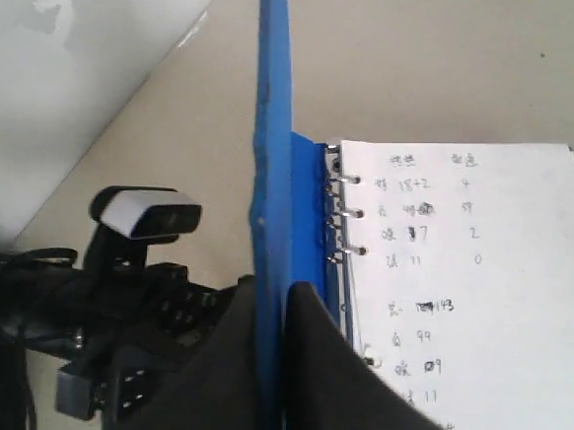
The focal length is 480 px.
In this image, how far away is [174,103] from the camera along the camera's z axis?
63.7 centimetres

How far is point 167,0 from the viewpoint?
0.653m

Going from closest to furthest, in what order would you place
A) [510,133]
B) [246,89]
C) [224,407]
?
1. [224,407]
2. [510,133]
3. [246,89]

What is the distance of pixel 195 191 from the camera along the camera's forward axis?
523mm

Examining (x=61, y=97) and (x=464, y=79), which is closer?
(x=464, y=79)

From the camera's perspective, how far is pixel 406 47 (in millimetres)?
430

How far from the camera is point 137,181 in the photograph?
604mm

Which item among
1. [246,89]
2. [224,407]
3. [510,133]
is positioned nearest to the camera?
[224,407]

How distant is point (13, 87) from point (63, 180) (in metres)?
0.159

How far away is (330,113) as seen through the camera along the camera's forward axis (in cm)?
45.0

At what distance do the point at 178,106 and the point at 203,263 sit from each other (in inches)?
10.02

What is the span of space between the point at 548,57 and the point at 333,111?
0.177 m

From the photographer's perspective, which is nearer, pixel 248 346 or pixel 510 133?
pixel 248 346

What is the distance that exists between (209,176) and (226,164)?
24 millimetres

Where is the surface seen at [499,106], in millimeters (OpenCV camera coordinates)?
(153, -78, 350)

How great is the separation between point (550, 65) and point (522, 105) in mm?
35

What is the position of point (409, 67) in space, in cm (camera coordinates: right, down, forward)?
(10.6, -12.8, 41.8)

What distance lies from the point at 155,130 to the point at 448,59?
388mm

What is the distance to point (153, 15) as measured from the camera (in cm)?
65.2

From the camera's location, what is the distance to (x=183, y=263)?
483mm

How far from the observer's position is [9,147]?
0.623 metres

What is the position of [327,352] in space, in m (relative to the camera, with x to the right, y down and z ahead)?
(0.007, 0.024, 0.086)

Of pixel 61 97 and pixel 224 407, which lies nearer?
pixel 224 407
